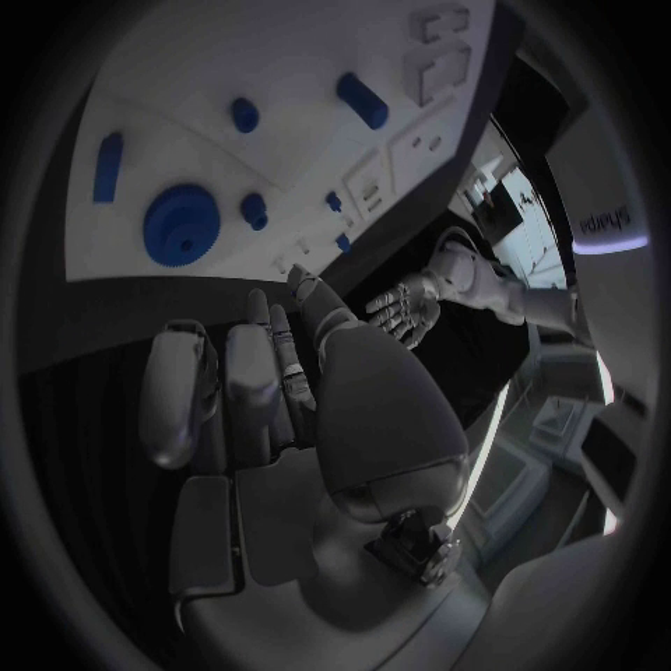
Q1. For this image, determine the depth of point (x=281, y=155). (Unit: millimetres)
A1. Looks like 109 mm.

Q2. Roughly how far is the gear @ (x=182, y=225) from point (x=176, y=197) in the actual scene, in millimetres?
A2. Best guess: 16 mm.

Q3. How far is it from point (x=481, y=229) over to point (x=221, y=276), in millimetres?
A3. Around 1929 mm, point to point.

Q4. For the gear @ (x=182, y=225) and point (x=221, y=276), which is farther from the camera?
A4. I'd go with point (x=221, y=276).

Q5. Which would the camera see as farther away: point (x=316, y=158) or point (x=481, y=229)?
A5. That would be point (x=481, y=229).

